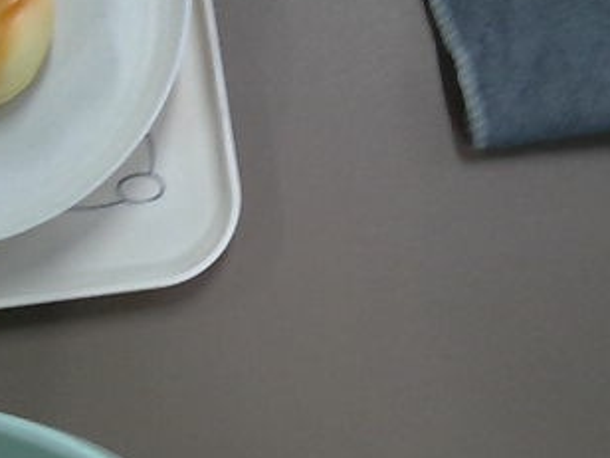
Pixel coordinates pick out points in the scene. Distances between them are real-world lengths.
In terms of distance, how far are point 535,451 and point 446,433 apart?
0.115 ft

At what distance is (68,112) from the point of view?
1.183 ft

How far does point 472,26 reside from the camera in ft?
1.243

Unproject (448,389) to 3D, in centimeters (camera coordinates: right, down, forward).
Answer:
(5.6, 6.3, 35.8)

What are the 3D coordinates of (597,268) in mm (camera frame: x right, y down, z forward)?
(115, 16, 372)

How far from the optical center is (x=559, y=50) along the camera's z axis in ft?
1.243

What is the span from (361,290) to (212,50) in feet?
0.368

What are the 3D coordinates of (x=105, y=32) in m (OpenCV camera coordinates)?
(-0.079, -0.078, 0.367)

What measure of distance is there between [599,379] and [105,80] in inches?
8.91

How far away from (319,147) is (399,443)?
0.120 meters

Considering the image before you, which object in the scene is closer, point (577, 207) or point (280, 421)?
point (280, 421)

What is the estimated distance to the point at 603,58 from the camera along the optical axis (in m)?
0.380

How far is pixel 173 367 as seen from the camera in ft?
1.149

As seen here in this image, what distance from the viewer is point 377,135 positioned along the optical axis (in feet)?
1.228

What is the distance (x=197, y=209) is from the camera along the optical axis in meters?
0.361

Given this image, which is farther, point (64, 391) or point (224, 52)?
point (224, 52)

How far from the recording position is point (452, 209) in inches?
14.62

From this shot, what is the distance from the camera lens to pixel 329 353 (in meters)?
0.356

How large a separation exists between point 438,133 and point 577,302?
0.282 feet

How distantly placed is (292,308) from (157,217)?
0.064 meters
